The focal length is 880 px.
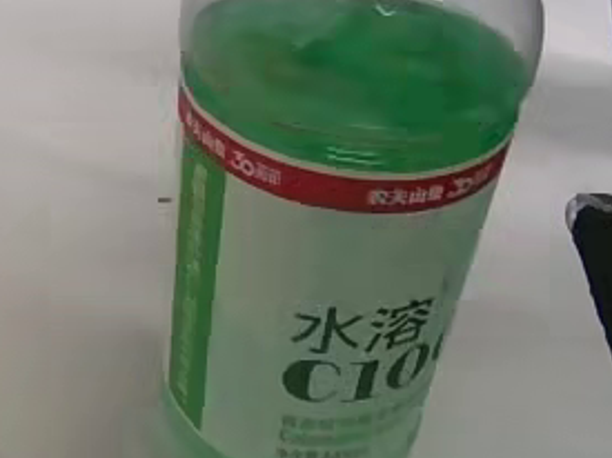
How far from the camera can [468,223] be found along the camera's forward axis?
0.553 ft

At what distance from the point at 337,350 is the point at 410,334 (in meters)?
0.01

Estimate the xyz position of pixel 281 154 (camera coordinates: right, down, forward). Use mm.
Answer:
(-4, -13, 149)

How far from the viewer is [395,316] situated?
0.565 ft

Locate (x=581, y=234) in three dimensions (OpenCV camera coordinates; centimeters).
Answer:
(3.0, 0.0, 10.4)

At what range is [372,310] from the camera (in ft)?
0.55

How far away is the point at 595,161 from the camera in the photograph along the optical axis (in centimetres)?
36.5

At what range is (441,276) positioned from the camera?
0.567 feet

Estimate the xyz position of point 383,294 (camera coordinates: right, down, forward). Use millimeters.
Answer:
(14, 12, 167)

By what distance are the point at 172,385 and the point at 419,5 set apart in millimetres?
111

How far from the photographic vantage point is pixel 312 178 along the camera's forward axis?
0.493ft

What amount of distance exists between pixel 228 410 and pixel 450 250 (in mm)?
60

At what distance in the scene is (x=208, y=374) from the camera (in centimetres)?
19.0

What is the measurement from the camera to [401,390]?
0.623 ft

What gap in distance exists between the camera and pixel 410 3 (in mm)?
141
